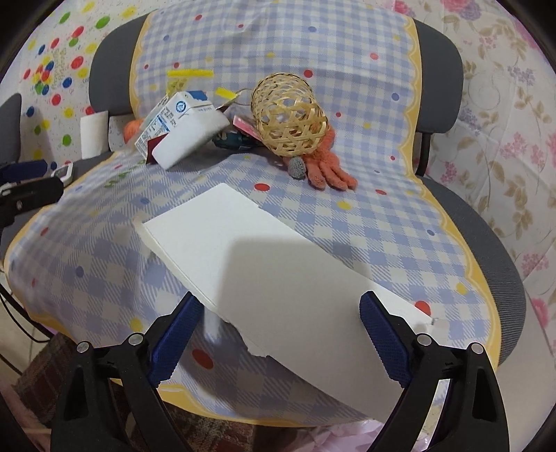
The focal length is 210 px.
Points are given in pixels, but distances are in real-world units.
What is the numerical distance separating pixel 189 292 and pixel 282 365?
2.52 inches

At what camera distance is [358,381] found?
88 millimetres

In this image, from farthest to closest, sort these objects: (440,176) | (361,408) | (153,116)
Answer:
(440,176) > (153,116) > (361,408)

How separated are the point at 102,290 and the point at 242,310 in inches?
4.47

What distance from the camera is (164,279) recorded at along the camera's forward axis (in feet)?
0.40

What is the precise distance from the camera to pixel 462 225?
203mm

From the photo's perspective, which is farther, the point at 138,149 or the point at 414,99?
the point at 414,99

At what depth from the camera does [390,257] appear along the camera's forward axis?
15.6 centimetres

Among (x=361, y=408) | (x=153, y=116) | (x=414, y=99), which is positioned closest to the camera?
(x=361, y=408)

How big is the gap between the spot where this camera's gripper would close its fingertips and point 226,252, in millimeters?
46

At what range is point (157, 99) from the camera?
31.7 centimetres

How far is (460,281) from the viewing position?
0.14m

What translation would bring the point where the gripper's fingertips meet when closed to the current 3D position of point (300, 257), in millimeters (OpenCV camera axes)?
(12, -23, 15)

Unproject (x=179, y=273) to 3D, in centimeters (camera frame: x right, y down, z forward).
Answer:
(-6.4, 2.3, 12.3)

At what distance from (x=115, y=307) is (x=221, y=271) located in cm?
9.4

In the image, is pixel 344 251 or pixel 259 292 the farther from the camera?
pixel 344 251

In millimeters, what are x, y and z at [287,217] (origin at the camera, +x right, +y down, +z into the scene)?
(6, -16, 178)

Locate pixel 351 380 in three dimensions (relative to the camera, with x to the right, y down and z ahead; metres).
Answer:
(0.037, 0.075, 0.089)

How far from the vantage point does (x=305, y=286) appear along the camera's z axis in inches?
5.05

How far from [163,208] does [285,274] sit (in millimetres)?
121

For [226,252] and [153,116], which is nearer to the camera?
[226,252]

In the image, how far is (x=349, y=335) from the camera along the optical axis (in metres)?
0.11

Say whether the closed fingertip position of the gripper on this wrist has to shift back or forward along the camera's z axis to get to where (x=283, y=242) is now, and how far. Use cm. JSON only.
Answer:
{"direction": "forward", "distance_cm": 2.3}

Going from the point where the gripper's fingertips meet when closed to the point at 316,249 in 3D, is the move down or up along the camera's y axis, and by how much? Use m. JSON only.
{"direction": "up", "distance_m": 0.027}

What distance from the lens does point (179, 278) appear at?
12.1 centimetres

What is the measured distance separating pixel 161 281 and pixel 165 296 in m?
0.01

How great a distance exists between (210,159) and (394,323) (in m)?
0.27
